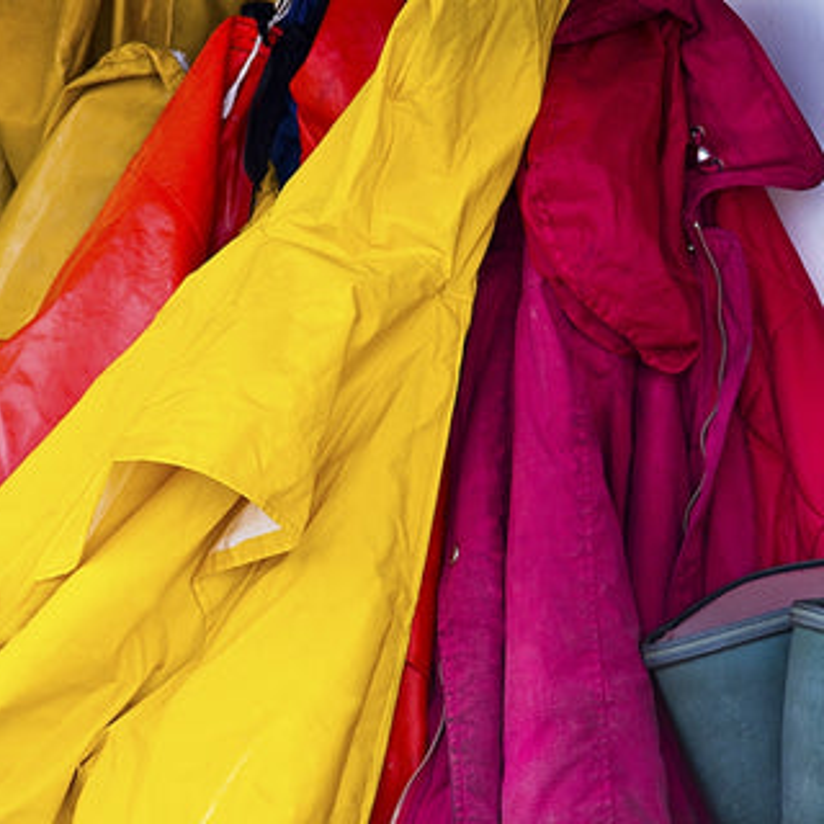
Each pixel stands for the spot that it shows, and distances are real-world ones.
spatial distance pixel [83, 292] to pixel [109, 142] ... 0.26 meters
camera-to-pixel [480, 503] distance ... 1.57 meters
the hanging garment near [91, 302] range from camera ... 1.70 meters
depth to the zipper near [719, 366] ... 1.61 meters
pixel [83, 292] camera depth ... 1.71 meters
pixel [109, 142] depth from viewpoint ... 1.91 meters
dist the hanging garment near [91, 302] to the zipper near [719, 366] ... 0.53 meters
